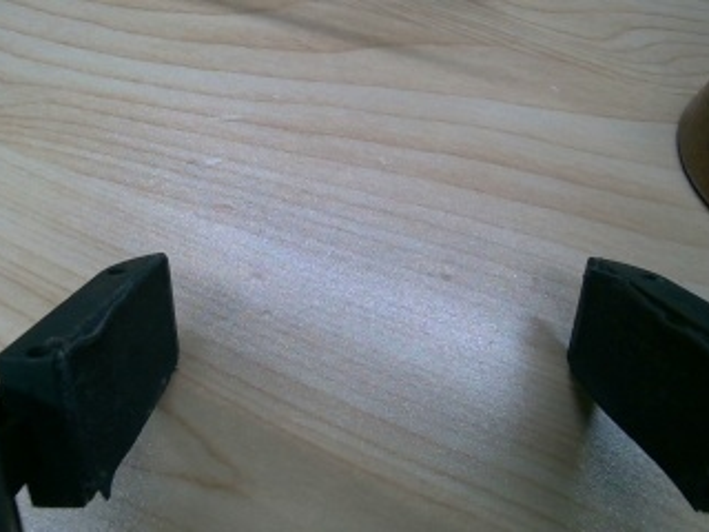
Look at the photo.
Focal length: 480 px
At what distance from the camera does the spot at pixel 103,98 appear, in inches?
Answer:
Around 5.1 in.
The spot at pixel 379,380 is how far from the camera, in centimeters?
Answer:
Around 9.9 cm.
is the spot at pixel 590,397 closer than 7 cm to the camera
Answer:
No.
